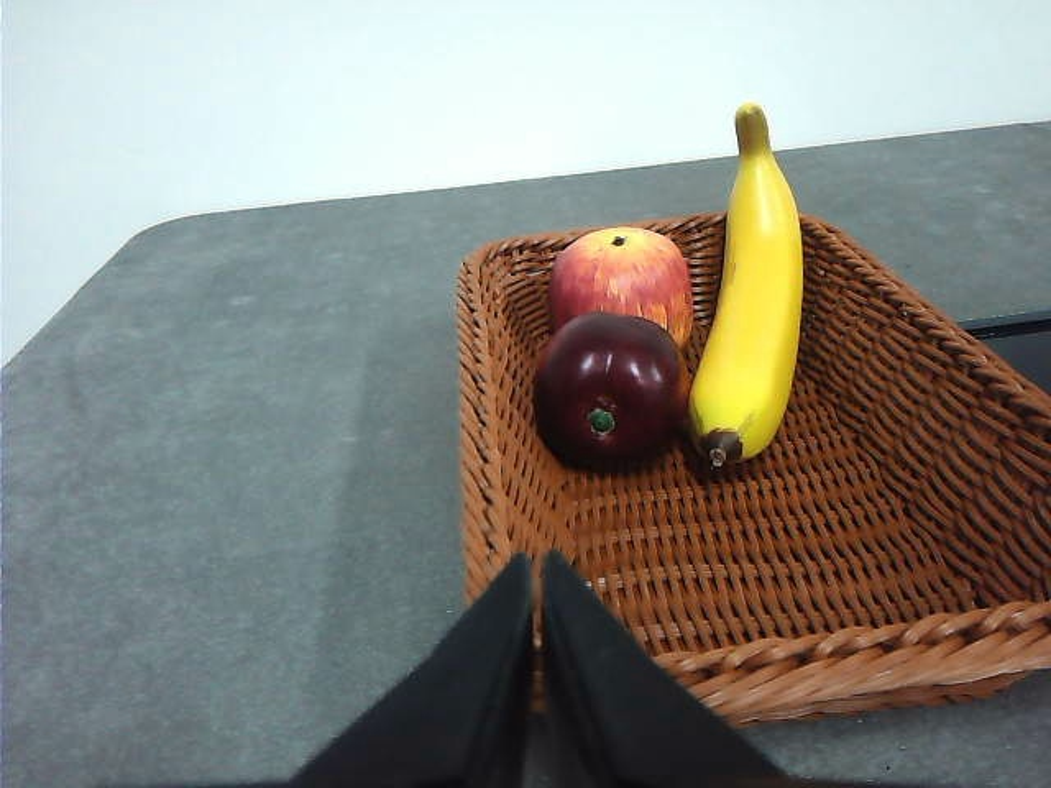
| width (the dark purple-maroon fruit) | 0.06m |
